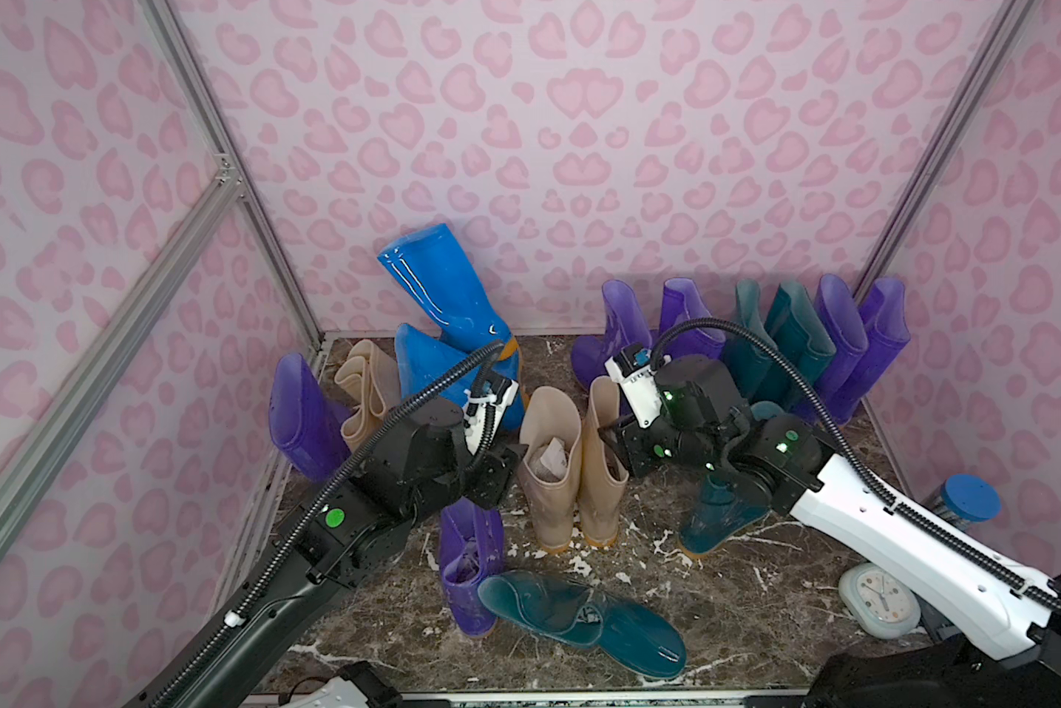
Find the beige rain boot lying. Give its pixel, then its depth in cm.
(550, 446), 81.1 cm
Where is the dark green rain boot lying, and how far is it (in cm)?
(634, 637), 77.3 cm
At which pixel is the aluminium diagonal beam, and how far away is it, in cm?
(202, 211), 86.6 cm
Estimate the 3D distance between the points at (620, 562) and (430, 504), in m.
0.483
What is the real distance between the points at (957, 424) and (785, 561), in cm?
38.5
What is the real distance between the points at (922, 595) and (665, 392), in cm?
26.8
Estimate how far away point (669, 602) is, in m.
0.860
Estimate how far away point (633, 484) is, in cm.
99.0
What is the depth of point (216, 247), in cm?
94.6
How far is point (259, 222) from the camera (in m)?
1.019
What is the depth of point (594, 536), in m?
0.895
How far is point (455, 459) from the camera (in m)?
0.496
